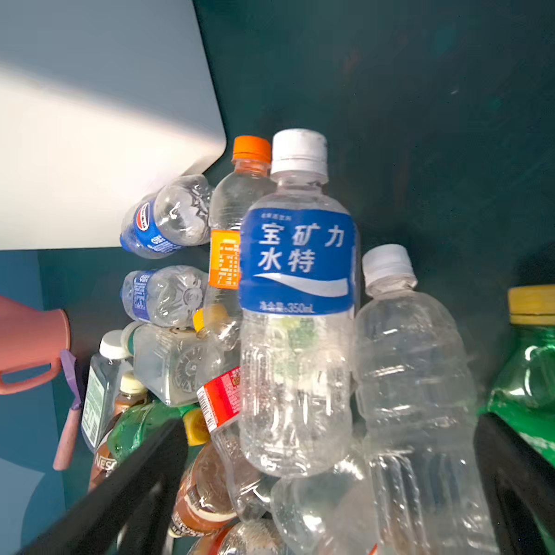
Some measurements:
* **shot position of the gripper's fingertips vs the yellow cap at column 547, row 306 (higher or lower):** Lower.
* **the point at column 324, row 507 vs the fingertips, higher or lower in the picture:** Lower.
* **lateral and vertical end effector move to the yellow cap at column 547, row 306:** Right: 10.7 cm; up: 0.3 cm.
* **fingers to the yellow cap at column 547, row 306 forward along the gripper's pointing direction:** 5.6 cm.
